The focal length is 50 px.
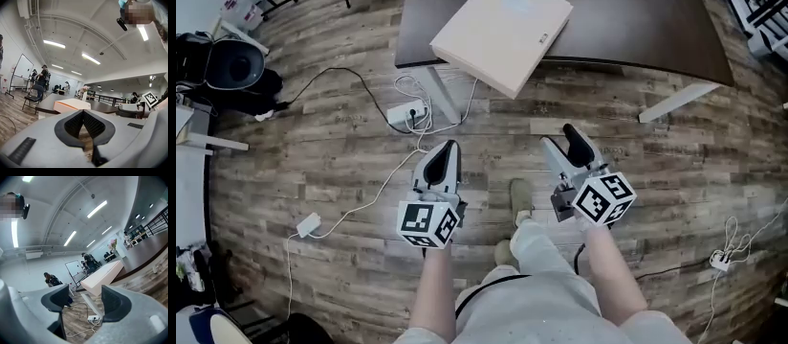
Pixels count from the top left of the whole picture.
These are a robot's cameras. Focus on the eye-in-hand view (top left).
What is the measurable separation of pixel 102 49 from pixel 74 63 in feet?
11.13

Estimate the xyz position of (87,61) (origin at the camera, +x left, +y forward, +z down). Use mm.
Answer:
(-323, 4349, -2055)

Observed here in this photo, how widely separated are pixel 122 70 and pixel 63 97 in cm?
349.6

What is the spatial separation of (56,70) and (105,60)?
17.650 ft

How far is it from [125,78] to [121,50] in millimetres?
1654

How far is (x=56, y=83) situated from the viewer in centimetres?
525.3

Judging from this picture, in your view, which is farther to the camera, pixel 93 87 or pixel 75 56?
pixel 93 87

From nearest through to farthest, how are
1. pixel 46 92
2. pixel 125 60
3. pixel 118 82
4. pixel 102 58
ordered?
1. pixel 125 60
2. pixel 102 58
3. pixel 46 92
4. pixel 118 82

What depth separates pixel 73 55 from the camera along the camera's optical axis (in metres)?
3.78

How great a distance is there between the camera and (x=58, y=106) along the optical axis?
0.28 metres

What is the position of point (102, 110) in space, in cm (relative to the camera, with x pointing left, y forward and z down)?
(-23.0, 56.1, 33.3)

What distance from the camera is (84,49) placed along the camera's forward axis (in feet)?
9.83

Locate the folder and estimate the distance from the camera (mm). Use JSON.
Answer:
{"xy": [71, 105], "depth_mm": 314}

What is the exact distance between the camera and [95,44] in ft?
7.92

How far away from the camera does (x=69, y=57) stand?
13.756ft

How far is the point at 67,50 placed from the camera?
10.909 feet

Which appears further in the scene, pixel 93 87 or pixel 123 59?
pixel 93 87

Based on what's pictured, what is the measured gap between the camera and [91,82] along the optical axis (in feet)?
18.34
